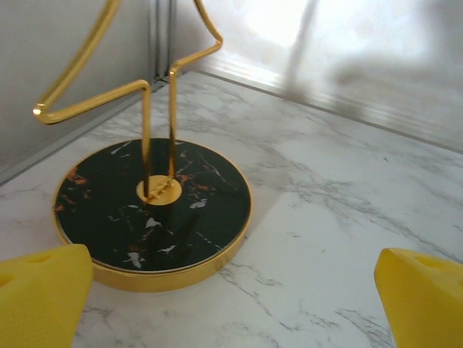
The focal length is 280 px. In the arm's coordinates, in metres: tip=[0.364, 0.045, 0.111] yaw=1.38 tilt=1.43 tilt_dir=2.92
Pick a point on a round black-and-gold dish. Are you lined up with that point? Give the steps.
Round black-and-gold dish: pixel (152, 203)
Going straight down, the gripper lands: below the picture
Error right in the picture ≈ -0.050 m
Error up in the picture ≈ 0.100 m
Picture right, in the arm's axes = (cos(yaw), sin(yaw)) = (cos(1.38), sin(1.38)) = (0.190, 0.982)
Picture up, in the arm's axes = (-sin(yaw), cos(yaw)) = (-0.982, 0.190)
Move = error right × picture right + error up × picture up = -0.050 × (0.190, 0.982) + 0.100 × (-0.982, 0.190) = (-0.108, -0.030) m
New position = tip + move = (0.364, 0.045) + (-0.108, -0.030) = (0.256, 0.015) m
Length of the move = √((-0.108)² + (-0.030)²) = 0.112 m
Lined up (within 0.02 m)? 0.112 ≥ 0.02, so no
